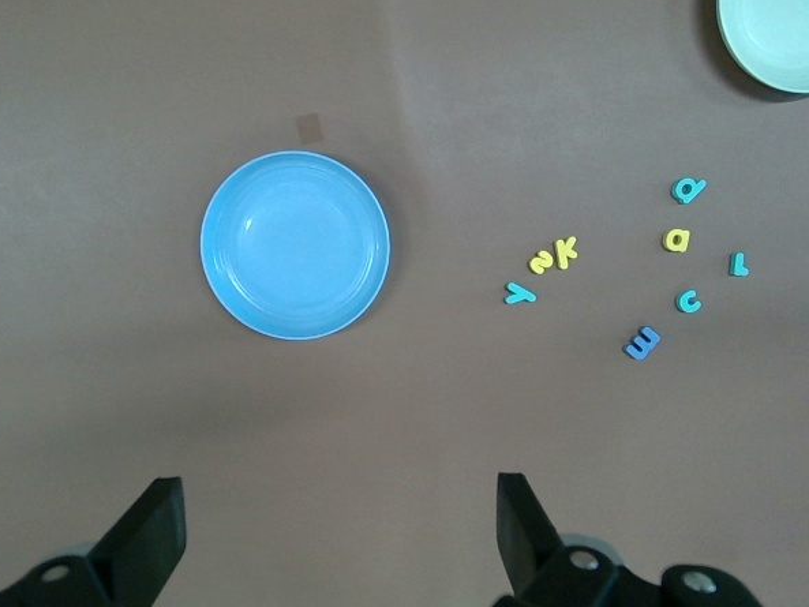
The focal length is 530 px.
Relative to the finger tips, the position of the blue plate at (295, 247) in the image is higher.
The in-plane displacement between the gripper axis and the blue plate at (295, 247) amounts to 0.08 meters to the left and 0.07 meters up.
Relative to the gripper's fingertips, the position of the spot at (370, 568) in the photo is lower.
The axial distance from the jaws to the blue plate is 0.42 meters.
